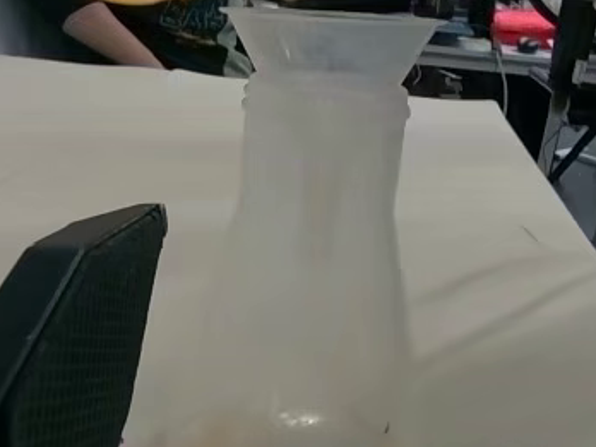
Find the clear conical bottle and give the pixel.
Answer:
(310, 341)

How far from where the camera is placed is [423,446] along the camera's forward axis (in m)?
0.252

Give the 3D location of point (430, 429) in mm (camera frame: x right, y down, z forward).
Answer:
(51, 79, 260)

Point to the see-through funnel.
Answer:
(321, 59)

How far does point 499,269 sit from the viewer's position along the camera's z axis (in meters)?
0.399

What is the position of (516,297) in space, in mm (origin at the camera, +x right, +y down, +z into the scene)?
(121, 41, 369)

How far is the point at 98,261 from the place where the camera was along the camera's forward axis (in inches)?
3.04

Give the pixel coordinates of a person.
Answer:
(122, 31)

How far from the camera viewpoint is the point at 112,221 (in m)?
0.092

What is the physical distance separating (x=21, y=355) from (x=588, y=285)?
380mm

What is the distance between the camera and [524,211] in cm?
48.7

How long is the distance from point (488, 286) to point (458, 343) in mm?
68

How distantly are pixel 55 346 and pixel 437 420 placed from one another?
22.2 cm

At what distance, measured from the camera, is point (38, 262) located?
7.6cm

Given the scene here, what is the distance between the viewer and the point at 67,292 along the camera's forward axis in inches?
2.75

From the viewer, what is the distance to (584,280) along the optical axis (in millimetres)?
393
